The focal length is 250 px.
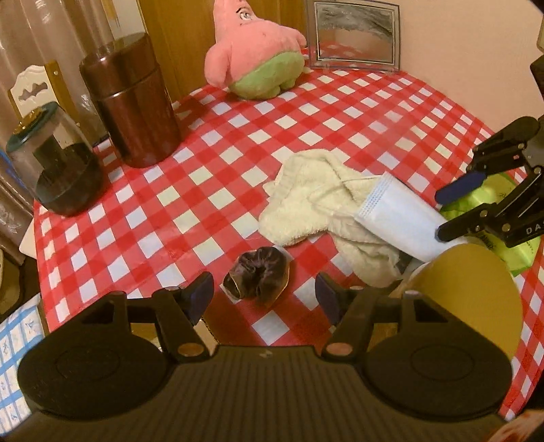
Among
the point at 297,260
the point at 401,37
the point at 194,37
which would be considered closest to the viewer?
the point at 297,260

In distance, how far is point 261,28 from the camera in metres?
0.342

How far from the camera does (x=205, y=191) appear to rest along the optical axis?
33.4cm

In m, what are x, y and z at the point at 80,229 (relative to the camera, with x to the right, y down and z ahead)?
(-0.280, 0.021, 0.310)

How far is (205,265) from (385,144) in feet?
1.033

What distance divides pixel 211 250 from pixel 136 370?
0.241 m

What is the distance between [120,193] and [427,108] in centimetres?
58.4

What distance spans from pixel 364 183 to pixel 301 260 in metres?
0.108

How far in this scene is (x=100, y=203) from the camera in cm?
33.5

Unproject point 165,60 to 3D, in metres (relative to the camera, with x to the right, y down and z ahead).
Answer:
(-0.194, -0.298, 0.395)

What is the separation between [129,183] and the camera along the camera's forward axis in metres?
0.353

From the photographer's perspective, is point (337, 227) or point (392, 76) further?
point (392, 76)

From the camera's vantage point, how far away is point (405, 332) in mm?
61

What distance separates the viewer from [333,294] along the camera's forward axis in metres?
0.104

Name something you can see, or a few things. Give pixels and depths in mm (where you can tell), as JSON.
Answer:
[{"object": "pink plush", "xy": [258, 57], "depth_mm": 355}, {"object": "table", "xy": [211, 183], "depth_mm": 341}, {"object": "white face mask", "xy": [397, 217], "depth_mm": 201}, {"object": "cream towel", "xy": [306, 201], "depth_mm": 281}, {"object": "dark scrunchie", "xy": [257, 276], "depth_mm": 235}, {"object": "green tissue pack", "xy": [492, 197]}]

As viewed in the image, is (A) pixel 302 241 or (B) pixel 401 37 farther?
(B) pixel 401 37

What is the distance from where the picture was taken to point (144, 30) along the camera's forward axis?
1.081ft

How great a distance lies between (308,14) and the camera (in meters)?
0.401
